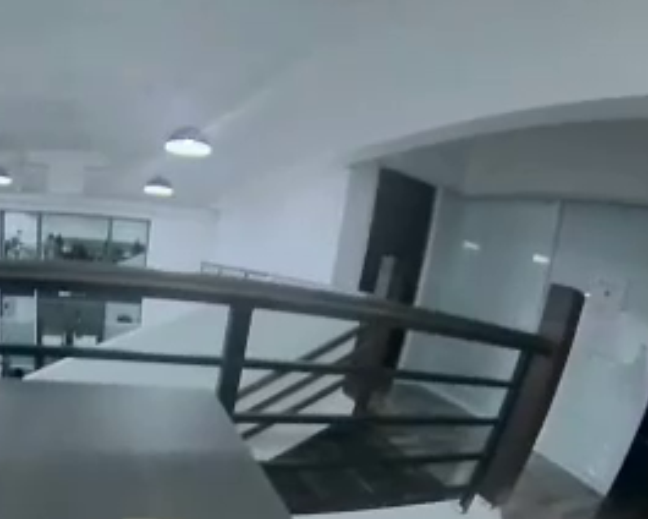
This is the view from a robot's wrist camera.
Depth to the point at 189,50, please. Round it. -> 397 cm
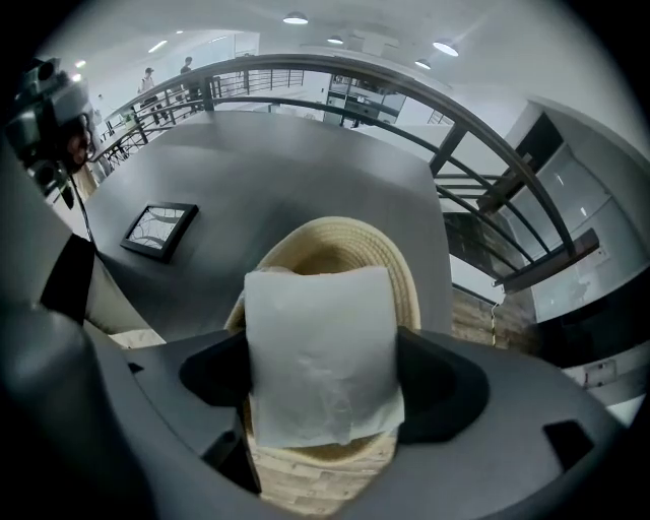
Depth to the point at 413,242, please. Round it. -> 27 cm
